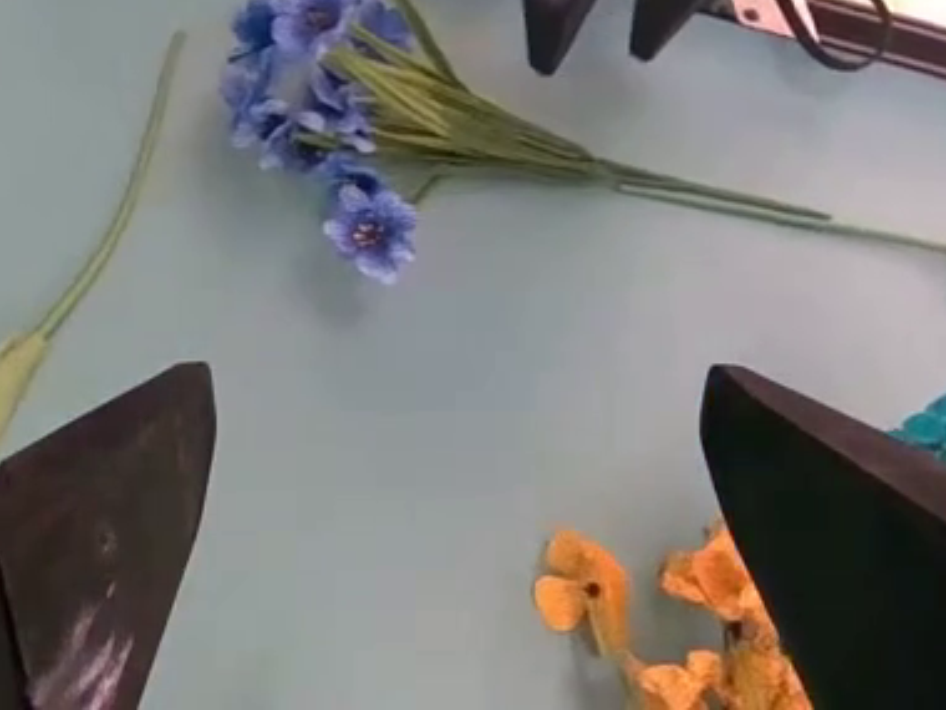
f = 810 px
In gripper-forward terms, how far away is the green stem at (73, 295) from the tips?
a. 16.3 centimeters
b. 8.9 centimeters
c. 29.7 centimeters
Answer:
a
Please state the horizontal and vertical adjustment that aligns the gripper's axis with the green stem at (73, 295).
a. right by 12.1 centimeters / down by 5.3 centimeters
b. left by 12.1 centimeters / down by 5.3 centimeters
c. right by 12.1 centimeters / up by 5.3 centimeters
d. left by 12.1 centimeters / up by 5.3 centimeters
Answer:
b
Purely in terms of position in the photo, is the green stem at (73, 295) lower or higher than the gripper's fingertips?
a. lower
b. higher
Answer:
b
